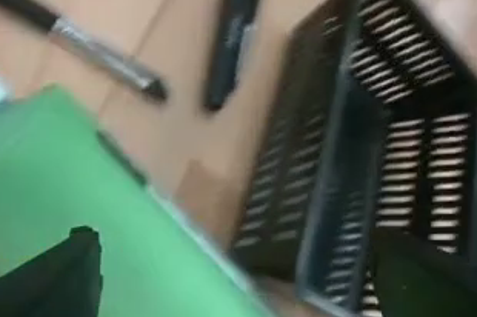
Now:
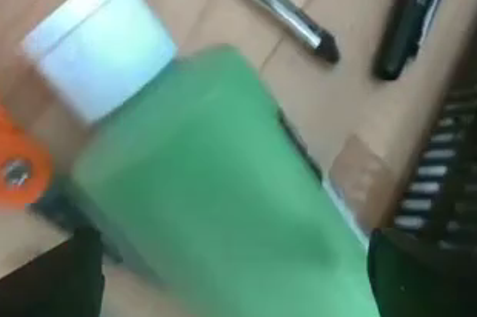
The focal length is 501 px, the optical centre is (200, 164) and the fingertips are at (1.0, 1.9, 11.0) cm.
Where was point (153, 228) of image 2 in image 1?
[1, 238]
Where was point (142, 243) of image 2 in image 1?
out of view
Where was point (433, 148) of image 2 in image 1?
[264, 162]
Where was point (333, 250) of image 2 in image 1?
[167, 247]
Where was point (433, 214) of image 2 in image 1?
[266, 215]
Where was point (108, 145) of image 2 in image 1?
out of view
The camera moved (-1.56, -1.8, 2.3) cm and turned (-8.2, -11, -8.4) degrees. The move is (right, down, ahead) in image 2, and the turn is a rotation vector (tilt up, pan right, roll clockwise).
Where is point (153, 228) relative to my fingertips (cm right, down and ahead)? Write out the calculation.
Match in image 1: (1, 238)
Lens distortion: small
Without the rotation = (1, 238) rotated by (8.2, 11, 8.4) degrees = (104, 143)
Parallax in y = 143 - 228 = -85 px
Pixels from centre = 143 - 164 = -21 px
Depth = (focal length × move down - pixels from centre × move ahead) / parallax = (501 × (-1.8) - (-21) × 2.3) / (-85) = (-901.8 - (-48.3)) / (-85) = -853.5 / (-85) = 10.0 cm
Right of the camera = (x - centre x) × depth / focal length = (153 - 200) × 10.0 / 501 = -0.9 cm
Down from the camera = (y - centre y) × depth / focal length = (228 - 164) × 10.0 / 501 = 1.3 cm
Offset = (right, down, depth) - fingertips = (-0.9, 1.3, 10.0) - (1.0, 1.9, 11.0) = (-1.9, -0.6, -1.0) cm
Would closing now pinch that exact spot? yes
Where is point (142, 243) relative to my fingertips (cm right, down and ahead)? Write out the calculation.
Match in image 1: out of view, so can't triangulate
Depth ≈ 10.5 cm
Right of the camera = (x - centre x) × depth / focal length = (142 - 200) × 10.5 / 501 = -1.2 cm
Down from the camera = (y - centre y) × depth / focal length = (243 - 164) × 10.5 / 501 = 1.7 cm
Offset = (right, down, depth) - fingertips = (-1.2, 1.7, 10.5) - (1.0, 1.9, 11.0) = (-2.2, -0.2, -0.5) cm
Would closing now pinch that exact spot? maybe
